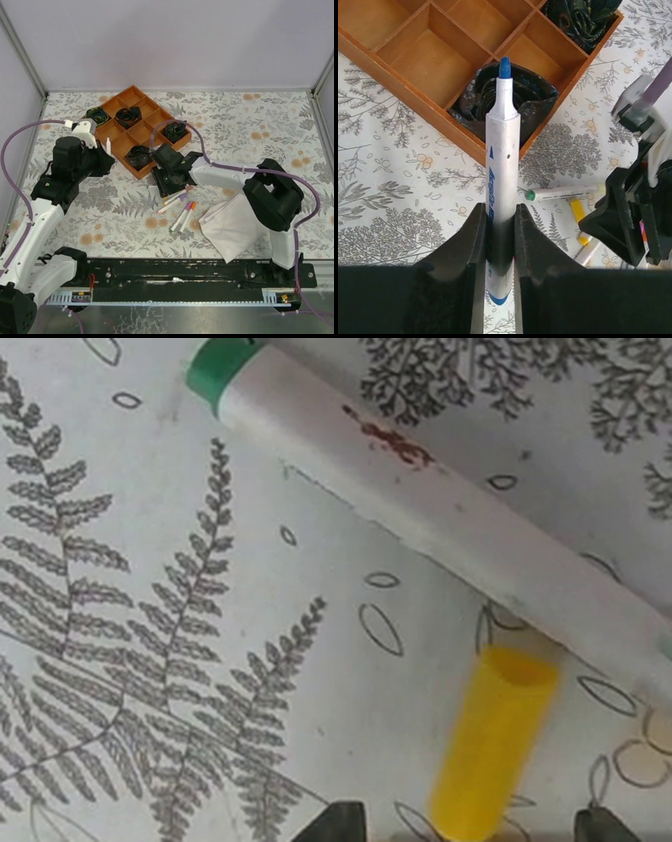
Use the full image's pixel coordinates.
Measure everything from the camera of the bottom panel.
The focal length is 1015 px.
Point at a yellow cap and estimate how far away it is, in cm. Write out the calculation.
Pixel: (493, 745)
Edge pixels: (453, 733), (527, 761)
Span in pixels = sqrt((527 - 453)**2 + (761 - 733)**2) = 79 px
True span ~ 1.2 cm
Distance from the camera = focal length * true span / span in pixels = 1015 * 1.2 / 79 = 15.4 cm
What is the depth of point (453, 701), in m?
0.16
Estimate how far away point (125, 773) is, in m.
0.18
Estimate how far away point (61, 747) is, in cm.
18.0
